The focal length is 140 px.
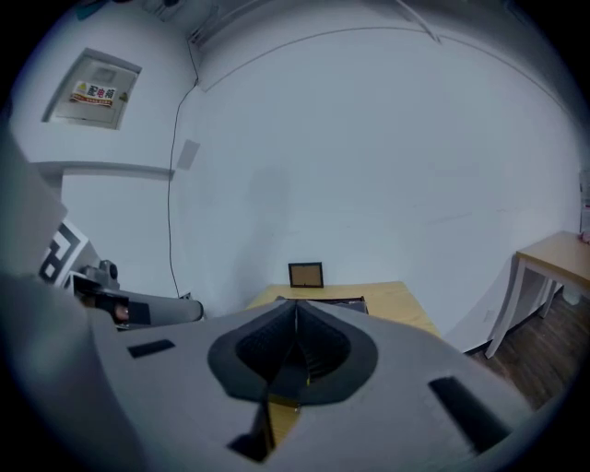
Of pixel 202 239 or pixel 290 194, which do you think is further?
pixel 202 239

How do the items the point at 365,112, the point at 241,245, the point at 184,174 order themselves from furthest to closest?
1. the point at 184,174
2. the point at 241,245
3. the point at 365,112

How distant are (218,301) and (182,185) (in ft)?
2.758

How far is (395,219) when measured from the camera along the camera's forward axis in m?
0.452

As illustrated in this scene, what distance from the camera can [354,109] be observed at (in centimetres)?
43.4

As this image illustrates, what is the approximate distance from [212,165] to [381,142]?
0.857 meters

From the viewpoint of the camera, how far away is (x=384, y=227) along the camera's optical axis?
46.9 centimetres

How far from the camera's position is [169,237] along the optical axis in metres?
0.728

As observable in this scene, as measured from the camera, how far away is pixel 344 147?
47.7 centimetres

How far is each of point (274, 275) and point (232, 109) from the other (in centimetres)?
96.0

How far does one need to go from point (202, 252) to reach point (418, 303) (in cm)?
108.8

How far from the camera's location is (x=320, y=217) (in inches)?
21.46

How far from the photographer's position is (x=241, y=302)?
721 mm

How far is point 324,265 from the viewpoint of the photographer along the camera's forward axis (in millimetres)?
561

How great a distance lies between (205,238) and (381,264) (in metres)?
0.937

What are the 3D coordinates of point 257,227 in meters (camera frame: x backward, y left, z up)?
(-0.641, 0.183, 0.025)

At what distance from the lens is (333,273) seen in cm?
55.2

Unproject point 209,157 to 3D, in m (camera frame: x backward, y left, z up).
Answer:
(-0.698, 0.521, 0.453)

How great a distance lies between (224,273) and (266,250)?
332mm

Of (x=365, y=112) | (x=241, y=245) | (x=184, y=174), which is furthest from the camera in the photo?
(x=184, y=174)

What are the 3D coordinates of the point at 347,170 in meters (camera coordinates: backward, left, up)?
(-0.488, -0.193, 0.238)

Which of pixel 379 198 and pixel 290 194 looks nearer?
pixel 379 198
